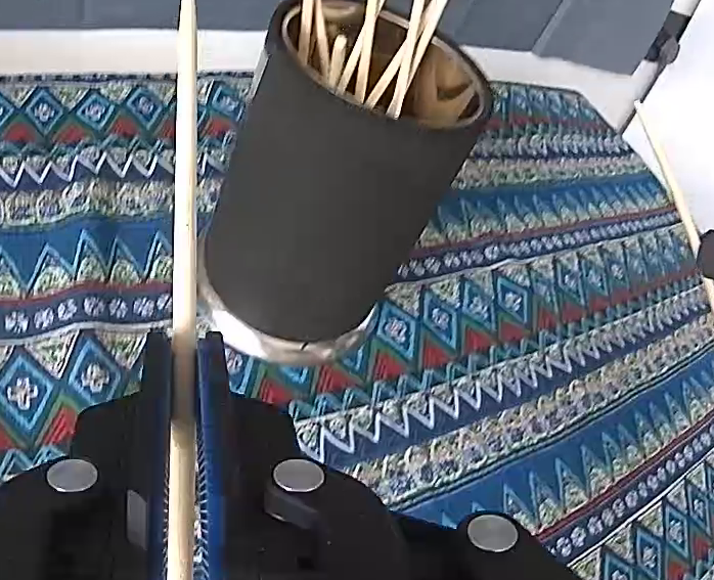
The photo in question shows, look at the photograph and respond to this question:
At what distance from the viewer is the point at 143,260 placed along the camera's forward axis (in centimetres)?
34.7

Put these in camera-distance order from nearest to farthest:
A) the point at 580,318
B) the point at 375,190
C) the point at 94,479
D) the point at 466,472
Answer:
the point at 94,479, the point at 375,190, the point at 466,472, the point at 580,318

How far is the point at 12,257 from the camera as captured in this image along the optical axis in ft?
1.016

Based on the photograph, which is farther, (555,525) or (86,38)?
(86,38)

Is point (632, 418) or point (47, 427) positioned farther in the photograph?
point (632, 418)

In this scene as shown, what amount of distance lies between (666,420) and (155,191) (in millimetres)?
411

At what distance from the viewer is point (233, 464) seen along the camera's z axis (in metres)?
0.088

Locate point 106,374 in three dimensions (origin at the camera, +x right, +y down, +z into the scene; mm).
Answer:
(-120, 44, 291)

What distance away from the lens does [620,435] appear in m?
0.414

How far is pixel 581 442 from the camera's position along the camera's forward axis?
15.58 inches

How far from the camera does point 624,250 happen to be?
0.556 meters

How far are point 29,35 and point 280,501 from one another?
0.484 meters

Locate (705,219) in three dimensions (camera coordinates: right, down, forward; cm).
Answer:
(55.4, -8.3, 87.5)

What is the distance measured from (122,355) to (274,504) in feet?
0.814

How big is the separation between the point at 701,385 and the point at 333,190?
409 millimetres

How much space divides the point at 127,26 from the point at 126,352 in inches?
11.99

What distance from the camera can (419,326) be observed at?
1.311 feet

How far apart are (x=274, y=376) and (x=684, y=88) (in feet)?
2.764

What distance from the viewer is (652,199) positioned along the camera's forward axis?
2.119 feet

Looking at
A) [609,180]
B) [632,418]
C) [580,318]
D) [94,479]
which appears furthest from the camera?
[609,180]

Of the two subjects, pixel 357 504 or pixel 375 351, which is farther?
pixel 375 351

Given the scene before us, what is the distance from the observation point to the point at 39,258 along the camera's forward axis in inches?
12.50

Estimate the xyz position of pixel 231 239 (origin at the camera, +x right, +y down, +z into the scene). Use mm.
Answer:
(-63, -25, 311)
